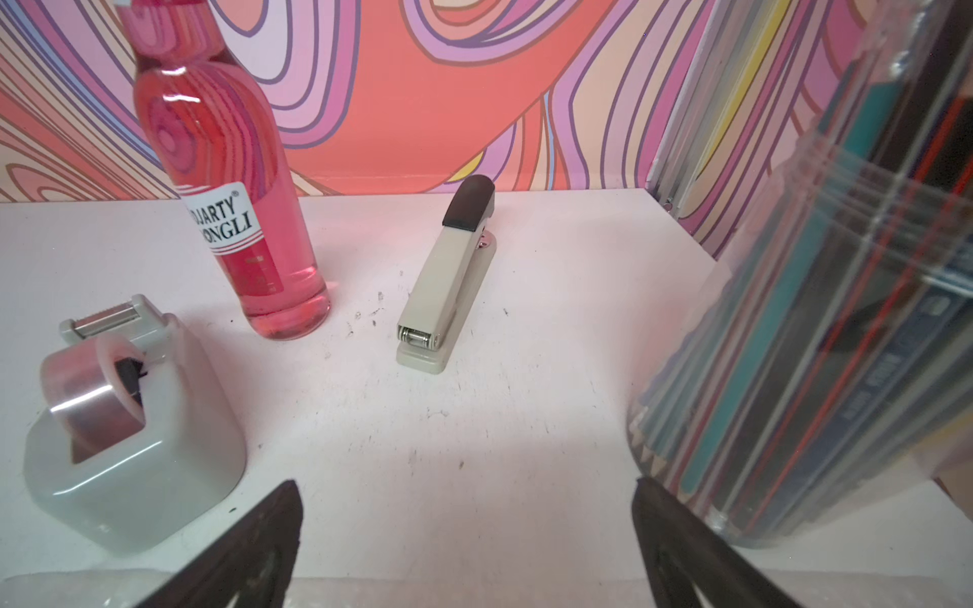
The tape roll seen at (x=92, y=404) sideways from the fingers: how far? I need it in centimeters. 15.2 centimetres left
Relative to my fingertips, how far to the side is the bottle seen at (x=200, y=102)? I need it in centimeters. 11.9 centimetres left
From what the wrist cam shows, up or down to be dead-on the bottle seen at (x=200, y=102)? up
